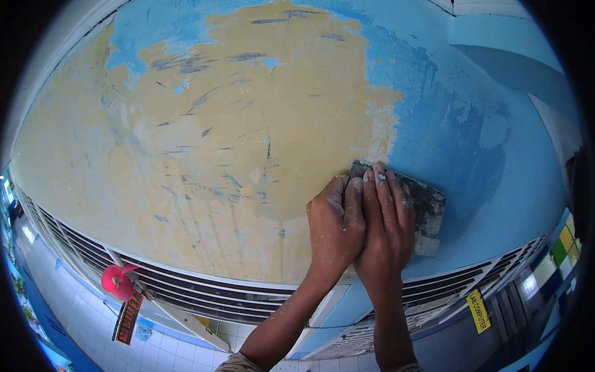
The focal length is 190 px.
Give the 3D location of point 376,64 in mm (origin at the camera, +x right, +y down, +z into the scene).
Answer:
(94, -145, 181)

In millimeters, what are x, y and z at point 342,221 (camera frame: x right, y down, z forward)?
(50, 39, 208)

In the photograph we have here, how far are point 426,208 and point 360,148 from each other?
6.02 inches

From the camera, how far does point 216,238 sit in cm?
34.0

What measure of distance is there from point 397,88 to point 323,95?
97 millimetres

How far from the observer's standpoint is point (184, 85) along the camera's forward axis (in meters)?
0.187

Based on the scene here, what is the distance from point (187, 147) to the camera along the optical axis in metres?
0.234

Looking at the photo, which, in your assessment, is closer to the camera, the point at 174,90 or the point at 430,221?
the point at 174,90

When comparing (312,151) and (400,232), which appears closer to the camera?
(400,232)

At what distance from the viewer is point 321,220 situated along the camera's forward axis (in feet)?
0.690

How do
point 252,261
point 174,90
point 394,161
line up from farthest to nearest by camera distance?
point 252,261, point 394,161, point 174,90

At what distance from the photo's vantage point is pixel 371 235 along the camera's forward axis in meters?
0.212

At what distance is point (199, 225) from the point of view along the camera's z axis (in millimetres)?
320

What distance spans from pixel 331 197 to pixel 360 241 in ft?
0.201

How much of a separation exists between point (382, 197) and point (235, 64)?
241mm

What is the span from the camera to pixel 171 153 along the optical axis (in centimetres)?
23.8

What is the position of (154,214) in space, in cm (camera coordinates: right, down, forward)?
(-28.6, 5.5, 30.4)

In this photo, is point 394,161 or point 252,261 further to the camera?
point 252,261

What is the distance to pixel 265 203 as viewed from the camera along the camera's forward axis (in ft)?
0.955

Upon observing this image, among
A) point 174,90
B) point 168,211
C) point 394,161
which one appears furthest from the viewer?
point 168,211

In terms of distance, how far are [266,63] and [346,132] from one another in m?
0.129

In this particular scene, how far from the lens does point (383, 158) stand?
9.84 inches

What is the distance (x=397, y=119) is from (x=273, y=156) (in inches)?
6.89
